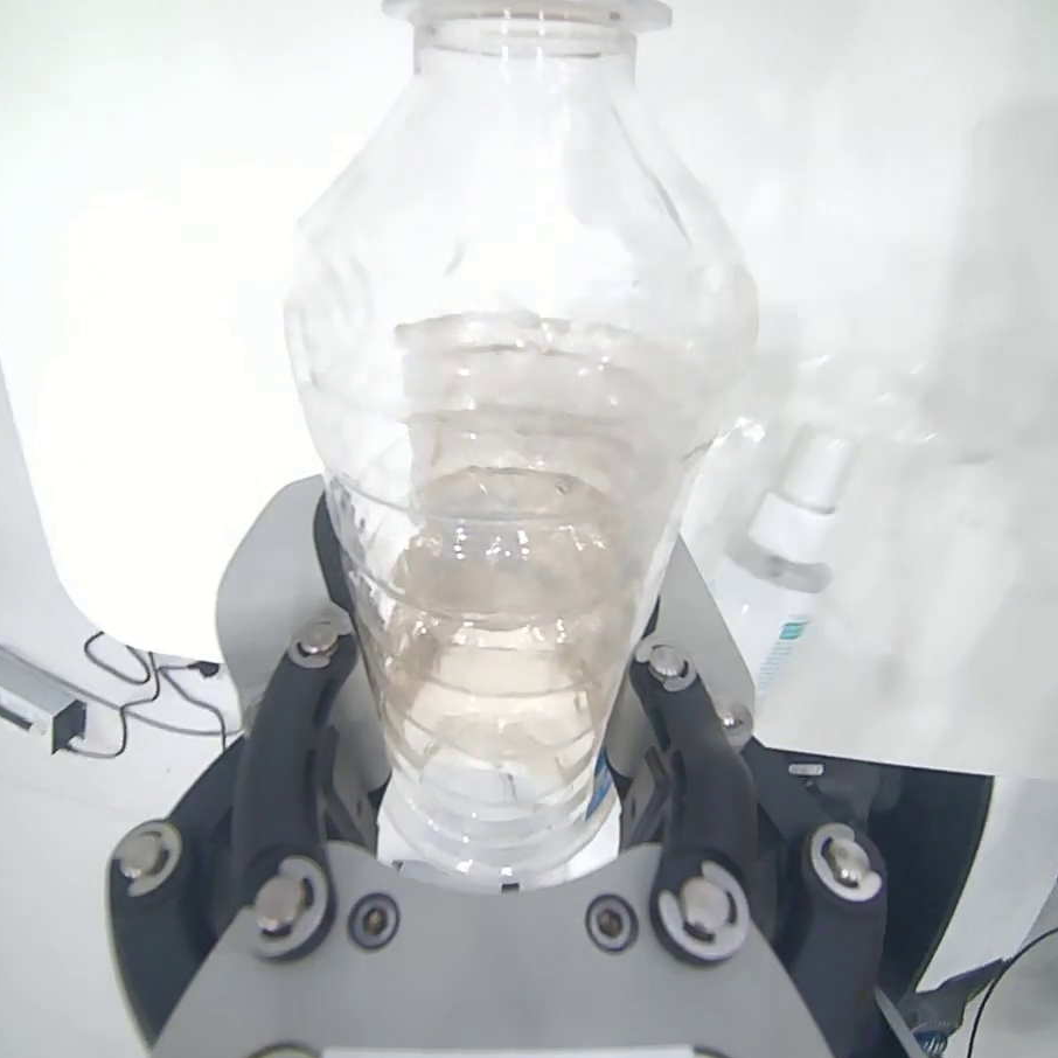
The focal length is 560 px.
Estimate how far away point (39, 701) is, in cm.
116.8
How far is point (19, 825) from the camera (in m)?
1.396
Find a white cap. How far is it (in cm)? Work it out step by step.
Pixel: (794, 521)
Endpoints: (779, 555), (828, 431)
Span in pixels = √((828 − 779)² + (555 − 431)²) = 133 px
Physical span ≈ 4.7 cm
Depth = focal length × physical span ÷ span in pixels = 560 × 4.7 ÷ 133 = 19.8 cm
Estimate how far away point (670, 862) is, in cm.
6.2
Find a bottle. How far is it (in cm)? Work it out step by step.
Pixel: (768, 580)
Endpoints: (741, 538), (826, 587)
Span in pixels = √((826 − 741)² + (587 − 538)²) = 98 px
Physical span ≈ 3.4 cm
Depth = focal length × physical span ÷ span in pixels = 560 × 3.4 ÷ 98 = 19.4 cm
